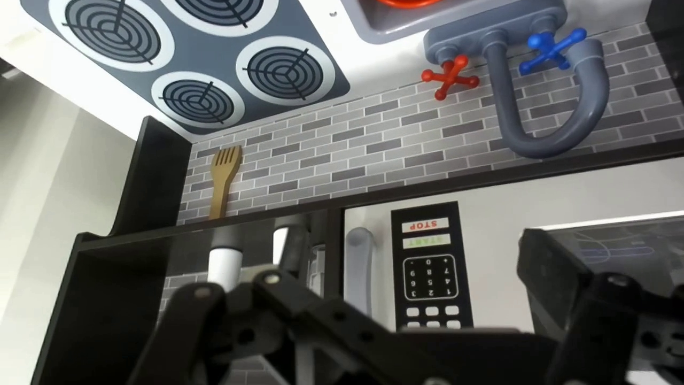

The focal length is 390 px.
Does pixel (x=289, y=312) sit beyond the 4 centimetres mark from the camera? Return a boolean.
True
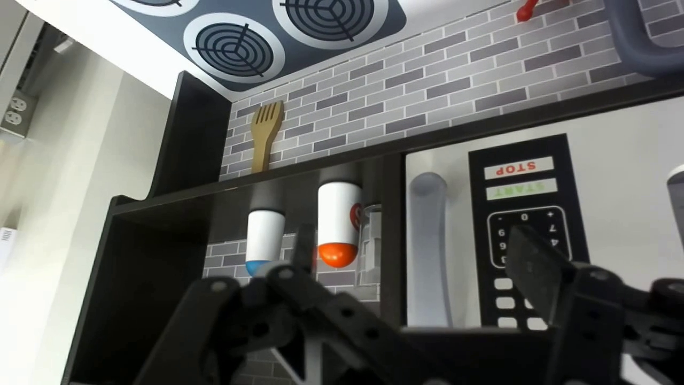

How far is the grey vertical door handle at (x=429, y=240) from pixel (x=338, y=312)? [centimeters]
10.9
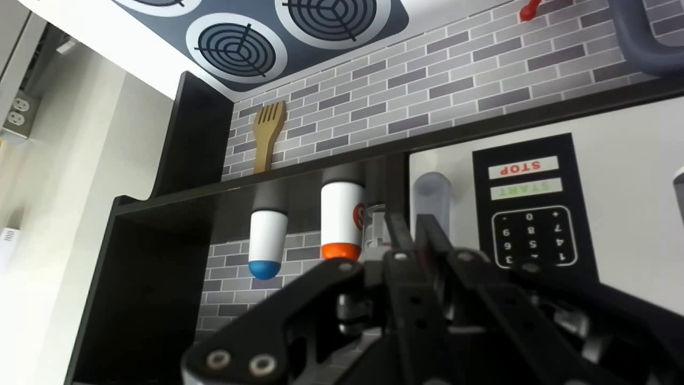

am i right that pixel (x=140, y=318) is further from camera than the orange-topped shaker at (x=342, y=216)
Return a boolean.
True
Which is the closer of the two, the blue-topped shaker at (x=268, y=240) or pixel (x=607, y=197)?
pixel (x=607, y=197)
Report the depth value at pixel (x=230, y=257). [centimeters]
46.3
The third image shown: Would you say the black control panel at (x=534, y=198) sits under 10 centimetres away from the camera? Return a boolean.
False
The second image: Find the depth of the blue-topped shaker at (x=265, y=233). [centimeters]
35.0
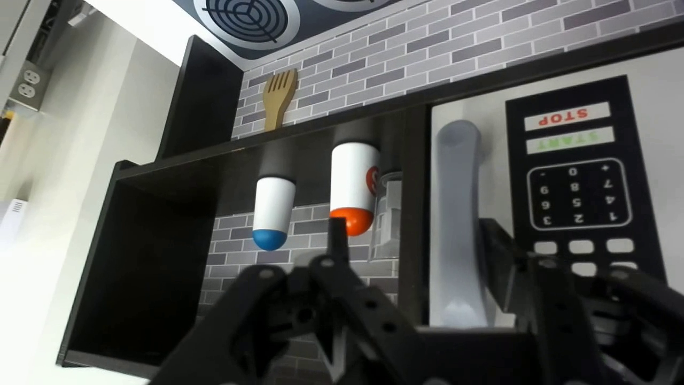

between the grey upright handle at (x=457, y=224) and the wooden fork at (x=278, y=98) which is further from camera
wooden fork
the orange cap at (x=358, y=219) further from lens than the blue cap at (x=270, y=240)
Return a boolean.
False
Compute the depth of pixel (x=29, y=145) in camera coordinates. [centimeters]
89.1
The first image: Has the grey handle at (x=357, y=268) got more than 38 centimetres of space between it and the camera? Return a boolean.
False
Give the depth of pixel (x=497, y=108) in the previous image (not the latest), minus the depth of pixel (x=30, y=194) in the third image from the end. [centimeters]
-45.6
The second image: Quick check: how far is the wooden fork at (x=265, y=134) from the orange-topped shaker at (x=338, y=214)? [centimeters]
24.9
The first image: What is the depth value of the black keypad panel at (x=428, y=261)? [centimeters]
26.4
